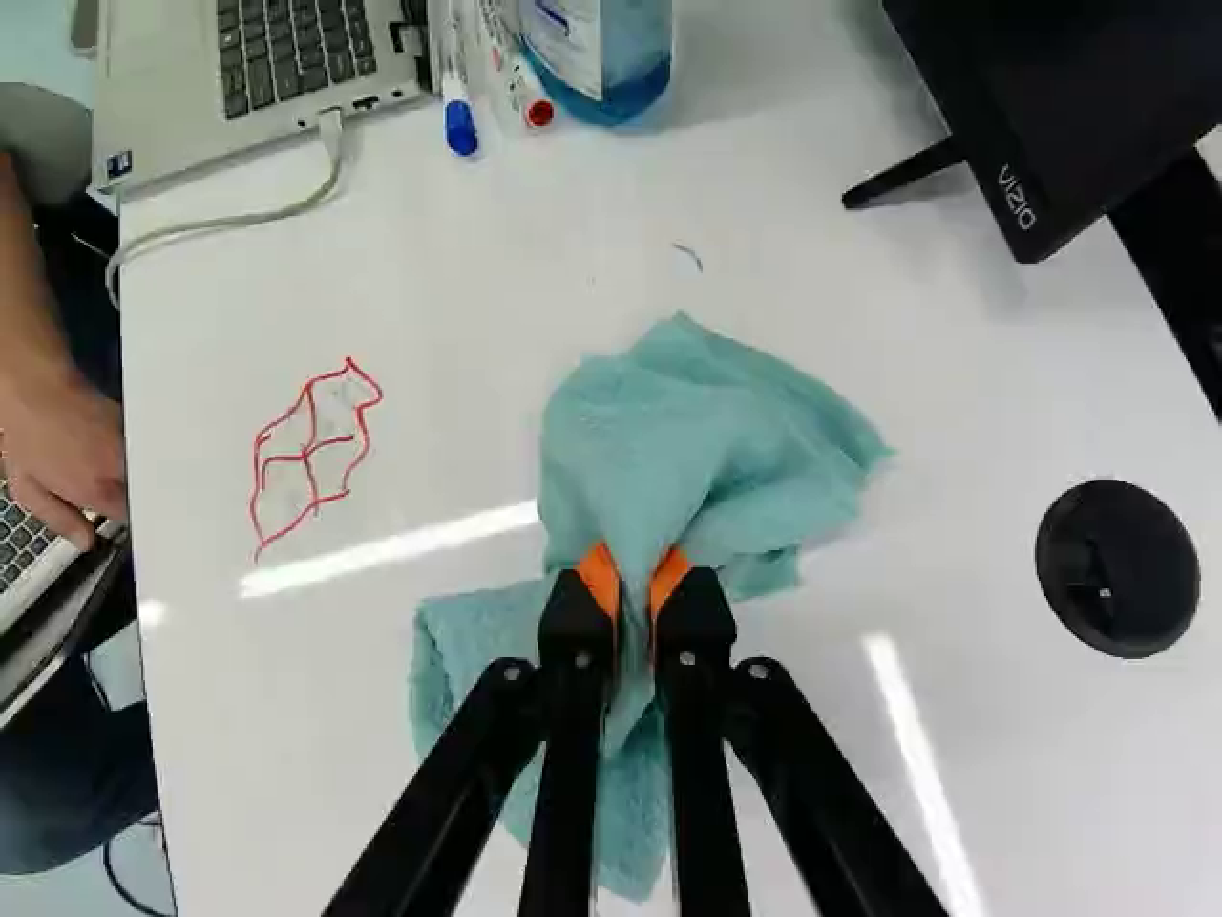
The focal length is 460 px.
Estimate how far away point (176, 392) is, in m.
0.262
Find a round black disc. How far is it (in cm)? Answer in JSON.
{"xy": [1117, 568], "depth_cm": 22.8}
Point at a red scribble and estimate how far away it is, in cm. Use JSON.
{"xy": [312, 459], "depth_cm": 25.2}
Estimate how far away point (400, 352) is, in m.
0.263
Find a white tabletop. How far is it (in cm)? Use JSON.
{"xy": [249, 765], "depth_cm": 22.1}
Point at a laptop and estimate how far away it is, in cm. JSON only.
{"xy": [256, 69], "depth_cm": 28.7}
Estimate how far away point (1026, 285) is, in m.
0.261
